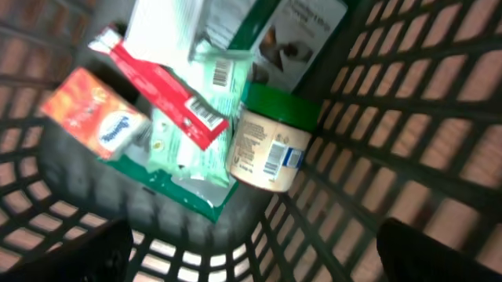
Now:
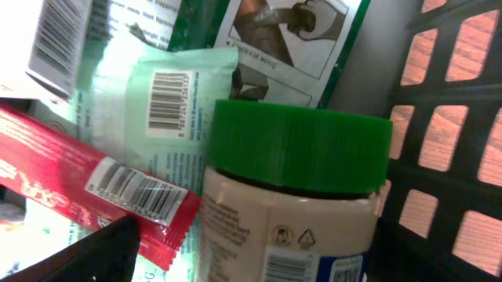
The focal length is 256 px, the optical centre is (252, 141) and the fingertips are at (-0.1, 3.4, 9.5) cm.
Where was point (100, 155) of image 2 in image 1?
[191, 94]
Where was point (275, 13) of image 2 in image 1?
[278, 45]
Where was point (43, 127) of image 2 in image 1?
[172, 77]
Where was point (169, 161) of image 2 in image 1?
[219, 100]
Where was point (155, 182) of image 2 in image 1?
[211, 110]
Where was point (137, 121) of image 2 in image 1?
[208, 81]
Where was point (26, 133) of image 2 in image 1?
[167, 78]
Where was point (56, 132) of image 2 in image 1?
[177, 81]
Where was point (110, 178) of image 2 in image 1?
[193, 104]
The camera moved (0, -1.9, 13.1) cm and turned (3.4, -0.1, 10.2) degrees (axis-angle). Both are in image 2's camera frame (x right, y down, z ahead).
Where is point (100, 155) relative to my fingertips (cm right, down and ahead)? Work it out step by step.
In image 1: (191, 94)
Lens distortion: small
With the camera's turn undone = (191, 94) rotated by (-3.4, 0.1, -10.2) degrees = (186, 121)
Disparity in x = 186 - 100 = 86 px
Pixels from centre = 186 - 252 = -66 px
Depth = (focal length · move right - pixels from centre · move ahead) / disparity = (256 · 0 - (-66) · 13.1) / 86 = (0 - (-864.6)) / 86 = 864.6 / 86 = 10.1 cm
Right of the camera = (x - centre x) · depth / focal length = (100 - 252) · 10.1 / 256 = -6.0 cm
Down from the camera = (y - centre y) · depth / focal length = (155 - 141) · 10.1 / 256 = 0.6 cm
Offset = (right, down, depth) - fingertips = (-6.0, 0.6, 10.1) - (-0.1, 3.4, 9.5) = (-5.9, -2.8, 0.6) cm
Between the fingers? no
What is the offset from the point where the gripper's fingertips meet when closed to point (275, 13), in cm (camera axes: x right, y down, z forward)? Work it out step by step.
In image 1: (278, 45)
Lens distortion: small
With the camera's turn undone = (278, 45) rotated by (-3.4, 0.1, -10.2) degrees = (262, 59)
Disparity in y = 59 - 13 = 46 px
Pixels from centre = 59 - 141 = -82 px
Depth = (focal length · move down - pixels from centre · move ahead) / disparity = (256 · (-1.9) - (-82) · 13.1) / 46 = (-486.4 - (-1074.2)) / 46 = 587.8 / 46 = 12.8 cm
Right of the camera = (x - centre x) · depth / focal length = (275 - 252) · 12.8 / 256 = 1.2 cm
Down from the camera = (y - centre y) · depth / focal length = (13 - 141) · 12.8 / 256 = -6.4 cm
Offset = (right, down, depth) - fingertips = (1.2, -6.4, 12.8) - (-0.1, 3.4, 9.5) = (1.3, -9.8, 3.3) cm
Between the fingers? no
